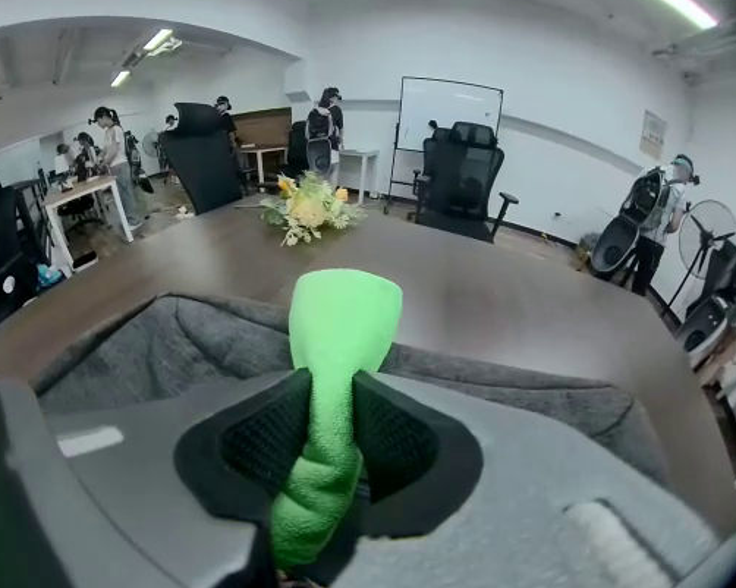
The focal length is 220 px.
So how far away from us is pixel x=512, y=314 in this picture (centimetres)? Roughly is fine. about 30 centimetres
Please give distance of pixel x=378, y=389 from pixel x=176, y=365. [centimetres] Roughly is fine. about 14 centimetres
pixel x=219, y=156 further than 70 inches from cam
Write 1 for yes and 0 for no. 0
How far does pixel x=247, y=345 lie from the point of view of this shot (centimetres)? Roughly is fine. about 15 centimetres
